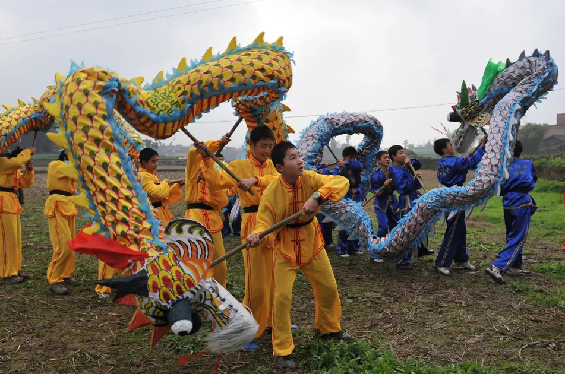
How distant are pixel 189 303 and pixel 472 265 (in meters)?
5.40

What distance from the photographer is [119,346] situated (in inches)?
161

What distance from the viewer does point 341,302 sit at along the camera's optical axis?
527cm

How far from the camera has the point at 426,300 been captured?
5.28 meters

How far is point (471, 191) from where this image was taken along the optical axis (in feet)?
18.7

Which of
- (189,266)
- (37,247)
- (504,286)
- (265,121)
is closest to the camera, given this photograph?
(189,266)

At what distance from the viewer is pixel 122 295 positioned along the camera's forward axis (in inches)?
98.0

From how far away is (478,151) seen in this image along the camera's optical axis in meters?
6.11

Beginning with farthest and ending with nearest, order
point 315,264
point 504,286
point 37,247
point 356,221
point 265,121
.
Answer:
point 37,247, point 356,221, point 504,286, point 265,121, point 315,264

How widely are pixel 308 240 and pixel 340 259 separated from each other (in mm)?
4078

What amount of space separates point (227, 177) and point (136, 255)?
2.01 m

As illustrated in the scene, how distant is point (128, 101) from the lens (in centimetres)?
294

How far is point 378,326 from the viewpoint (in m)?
4.46

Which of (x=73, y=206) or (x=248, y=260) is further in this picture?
(x=73, y=206)

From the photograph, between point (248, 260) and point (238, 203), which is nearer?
point (248, 260)

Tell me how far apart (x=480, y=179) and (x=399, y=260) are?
5.89ft

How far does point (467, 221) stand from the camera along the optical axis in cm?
1116

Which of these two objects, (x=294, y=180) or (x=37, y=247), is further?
(x=37, y=247)

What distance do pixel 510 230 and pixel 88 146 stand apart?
209 inches

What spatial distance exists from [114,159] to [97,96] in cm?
39

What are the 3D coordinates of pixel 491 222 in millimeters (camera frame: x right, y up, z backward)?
(4966, -839, -10953)

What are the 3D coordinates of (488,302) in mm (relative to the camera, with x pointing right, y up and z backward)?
(2261, -1271, -5074)

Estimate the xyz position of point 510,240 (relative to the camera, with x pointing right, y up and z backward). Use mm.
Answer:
(2912, -686, -5887)
